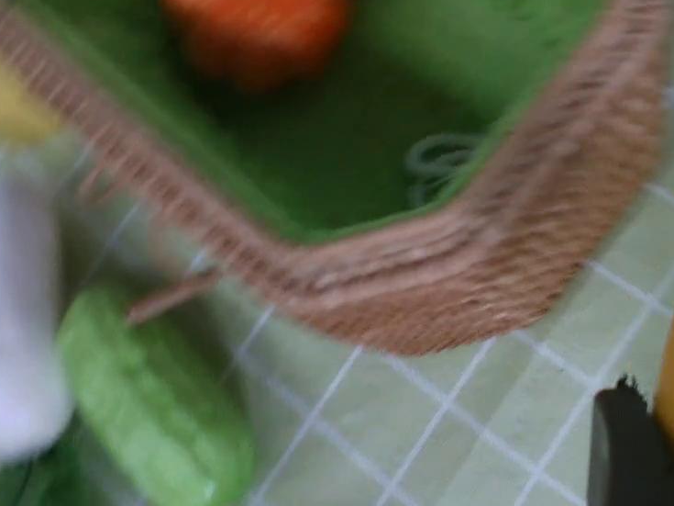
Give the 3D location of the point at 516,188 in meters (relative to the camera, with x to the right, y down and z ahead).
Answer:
(0.055, -0.020, 0.253)

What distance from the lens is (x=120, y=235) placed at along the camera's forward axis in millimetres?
460

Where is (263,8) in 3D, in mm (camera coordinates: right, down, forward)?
(-32, -108, 375)

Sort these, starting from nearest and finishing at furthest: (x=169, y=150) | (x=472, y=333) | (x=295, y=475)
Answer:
(x=169, y=150) < (x=472, y=333) < (x=295, y=475)

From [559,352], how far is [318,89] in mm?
170

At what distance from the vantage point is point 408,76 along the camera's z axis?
385mm

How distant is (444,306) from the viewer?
284 mm

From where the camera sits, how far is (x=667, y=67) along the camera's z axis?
352 millimetres

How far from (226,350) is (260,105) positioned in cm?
12.1

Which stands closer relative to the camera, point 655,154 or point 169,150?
point 169,150

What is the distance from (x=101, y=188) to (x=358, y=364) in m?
0.187

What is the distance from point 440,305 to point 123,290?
0.194 metres

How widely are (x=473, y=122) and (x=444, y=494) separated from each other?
0.531 ft

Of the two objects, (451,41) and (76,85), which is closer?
(76,85)

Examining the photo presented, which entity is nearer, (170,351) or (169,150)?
(169,150)

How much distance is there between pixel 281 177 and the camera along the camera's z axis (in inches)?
15.59

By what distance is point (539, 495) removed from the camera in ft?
1.072

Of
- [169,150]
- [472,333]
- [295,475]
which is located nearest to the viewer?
[169,150]

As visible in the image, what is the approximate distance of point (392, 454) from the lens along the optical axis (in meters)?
0.360

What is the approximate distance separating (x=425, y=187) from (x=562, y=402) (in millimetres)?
111

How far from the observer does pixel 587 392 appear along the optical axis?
1.078 ft

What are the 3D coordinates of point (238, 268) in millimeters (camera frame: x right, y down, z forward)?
(-31, 5, 267)

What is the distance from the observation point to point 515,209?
0.257 metres
